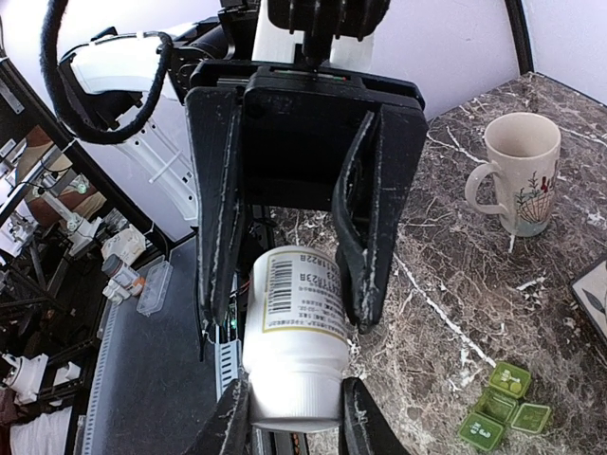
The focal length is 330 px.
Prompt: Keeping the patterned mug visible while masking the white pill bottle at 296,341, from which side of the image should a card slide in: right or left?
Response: left

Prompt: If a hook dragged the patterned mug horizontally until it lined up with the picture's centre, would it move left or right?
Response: left

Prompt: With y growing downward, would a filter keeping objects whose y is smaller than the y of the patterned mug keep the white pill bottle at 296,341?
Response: no

